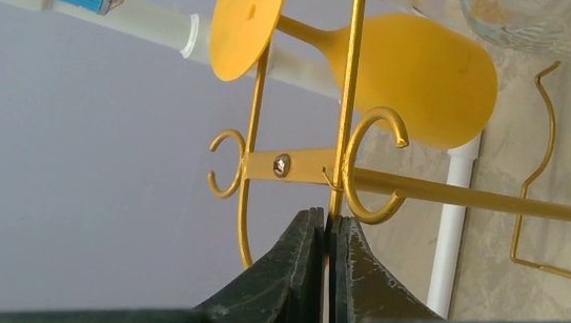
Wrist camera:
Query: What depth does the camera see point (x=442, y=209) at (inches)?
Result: 19.3 in
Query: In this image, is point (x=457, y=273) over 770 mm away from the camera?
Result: No
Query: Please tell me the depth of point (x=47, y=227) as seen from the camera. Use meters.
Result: 0.553 m
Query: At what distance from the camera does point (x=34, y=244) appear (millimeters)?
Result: 554 mm
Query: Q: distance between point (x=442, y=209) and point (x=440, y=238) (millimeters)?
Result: 32 mm
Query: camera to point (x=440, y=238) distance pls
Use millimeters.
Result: 491 mm
